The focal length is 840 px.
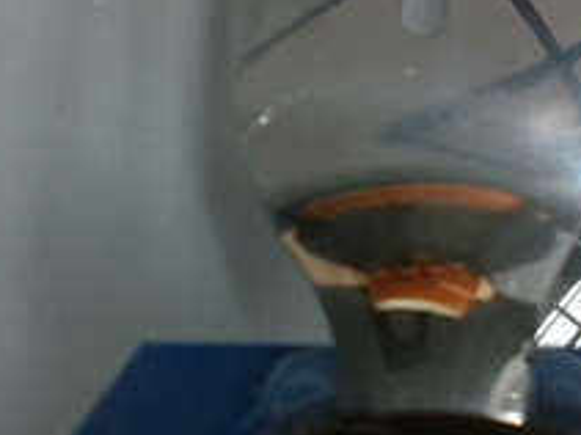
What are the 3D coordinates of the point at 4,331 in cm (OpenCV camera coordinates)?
(-4.5, 1.8, 13.7)

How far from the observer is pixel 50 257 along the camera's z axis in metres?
0.138

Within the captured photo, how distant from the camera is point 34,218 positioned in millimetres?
139

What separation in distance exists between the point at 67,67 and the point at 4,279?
0.118 feet

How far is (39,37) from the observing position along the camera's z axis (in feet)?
0.473

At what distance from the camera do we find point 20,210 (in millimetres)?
140

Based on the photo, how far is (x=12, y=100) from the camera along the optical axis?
0.143 m

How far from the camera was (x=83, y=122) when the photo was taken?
5.52 inches

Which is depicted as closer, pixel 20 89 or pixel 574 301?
pixel 20 89

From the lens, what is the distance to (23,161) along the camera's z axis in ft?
0.463

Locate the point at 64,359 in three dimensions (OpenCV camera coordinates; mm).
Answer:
(-36, 23, 137)

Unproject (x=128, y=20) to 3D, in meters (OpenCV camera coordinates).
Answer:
(-0.026, -0.032, 0.142)

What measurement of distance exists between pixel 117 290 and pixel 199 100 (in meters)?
0.033

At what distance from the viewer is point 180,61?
139 millimetres

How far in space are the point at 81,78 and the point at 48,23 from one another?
0.45 inches

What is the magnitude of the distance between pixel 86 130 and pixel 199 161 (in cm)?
1.9

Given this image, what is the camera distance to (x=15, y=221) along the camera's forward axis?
0.140 m
